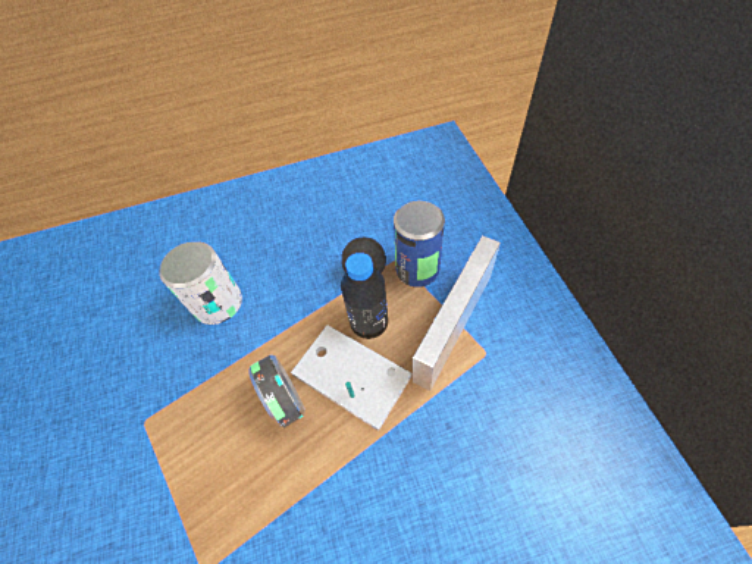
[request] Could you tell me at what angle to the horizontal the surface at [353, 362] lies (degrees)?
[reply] about 0 deg
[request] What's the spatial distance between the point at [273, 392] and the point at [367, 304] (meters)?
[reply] about 0.147 m
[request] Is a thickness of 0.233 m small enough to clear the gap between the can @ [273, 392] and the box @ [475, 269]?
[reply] no
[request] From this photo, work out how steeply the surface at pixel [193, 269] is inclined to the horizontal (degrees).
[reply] about 1 deg
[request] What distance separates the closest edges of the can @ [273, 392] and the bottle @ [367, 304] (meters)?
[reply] about 0.106 m
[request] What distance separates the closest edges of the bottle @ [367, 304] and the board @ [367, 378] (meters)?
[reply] about 0.012 m
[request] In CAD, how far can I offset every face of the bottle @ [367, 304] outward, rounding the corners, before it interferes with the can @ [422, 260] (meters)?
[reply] about 0.052 m
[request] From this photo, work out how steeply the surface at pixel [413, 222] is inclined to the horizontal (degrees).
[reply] about 0 deg
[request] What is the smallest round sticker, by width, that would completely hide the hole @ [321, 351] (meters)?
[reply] about 0.016 m
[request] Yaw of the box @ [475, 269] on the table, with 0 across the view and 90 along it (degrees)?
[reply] about 59 deg
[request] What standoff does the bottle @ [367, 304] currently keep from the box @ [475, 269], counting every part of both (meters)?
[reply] about 0.068 m
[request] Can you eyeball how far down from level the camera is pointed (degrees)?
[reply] about 57 deg
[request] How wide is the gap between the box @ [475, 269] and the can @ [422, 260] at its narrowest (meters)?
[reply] about 0.043 m
